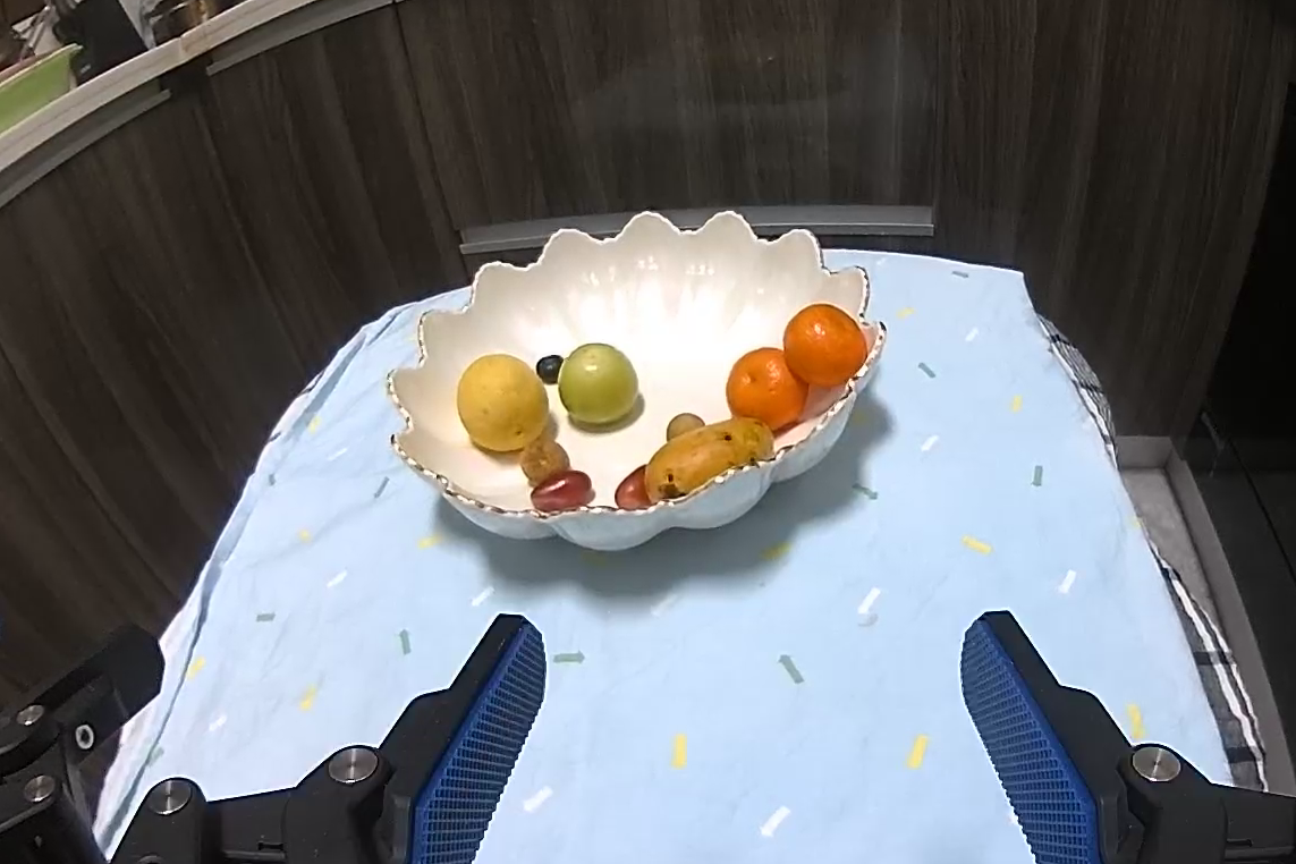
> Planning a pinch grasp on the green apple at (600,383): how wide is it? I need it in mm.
about 47mm
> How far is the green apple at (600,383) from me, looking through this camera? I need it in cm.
about 39.4cm
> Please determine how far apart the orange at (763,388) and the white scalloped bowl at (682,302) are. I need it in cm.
about 13.6cm
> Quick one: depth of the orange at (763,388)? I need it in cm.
about 37.7cm
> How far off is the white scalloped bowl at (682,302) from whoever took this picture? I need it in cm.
about 48.1cm
